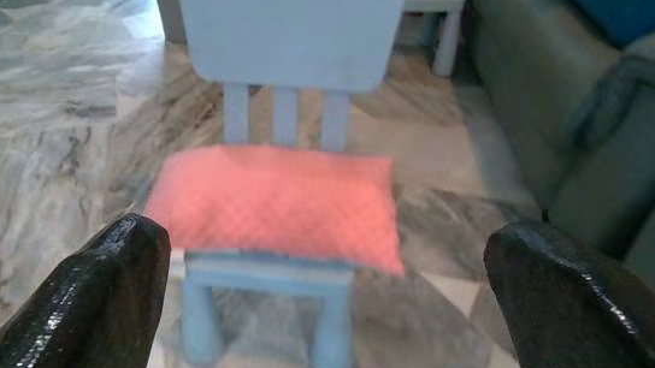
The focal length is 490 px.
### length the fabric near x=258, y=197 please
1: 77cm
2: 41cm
2

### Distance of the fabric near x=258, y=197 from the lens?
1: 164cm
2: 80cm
2

